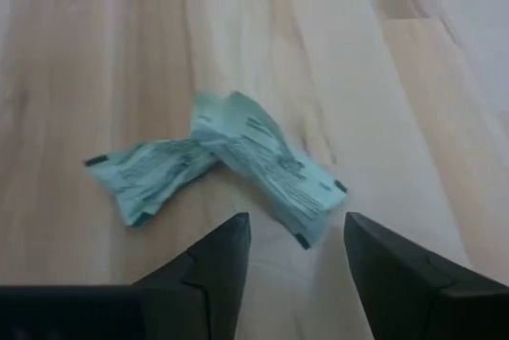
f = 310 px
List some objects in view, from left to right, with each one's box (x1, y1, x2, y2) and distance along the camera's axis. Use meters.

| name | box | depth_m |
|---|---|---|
| light green paper packet | [85, 139, 218, 227] | 0.107 |
| light green paper packet | [190, 92, 346, 248] | 0.105 |

